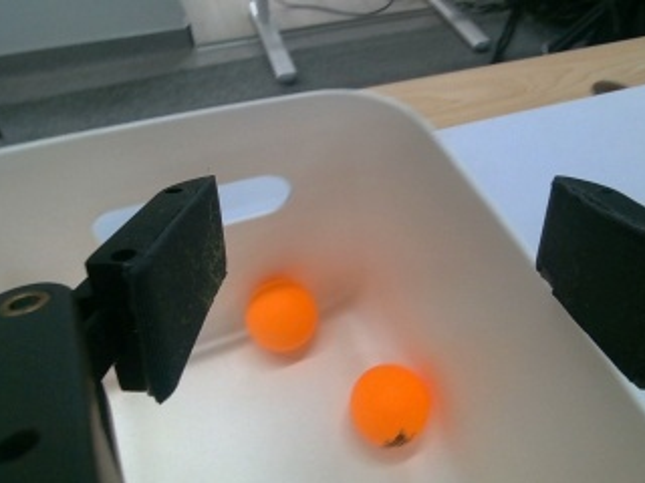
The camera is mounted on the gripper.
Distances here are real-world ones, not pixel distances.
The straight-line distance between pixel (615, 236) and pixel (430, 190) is 0.088 m.
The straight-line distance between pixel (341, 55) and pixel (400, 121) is 1.635 m.
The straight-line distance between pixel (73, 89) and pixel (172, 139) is 1.601 m.
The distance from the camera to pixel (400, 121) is 0.165 m.
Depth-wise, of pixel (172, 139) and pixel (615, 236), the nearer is pixel (615, 236).
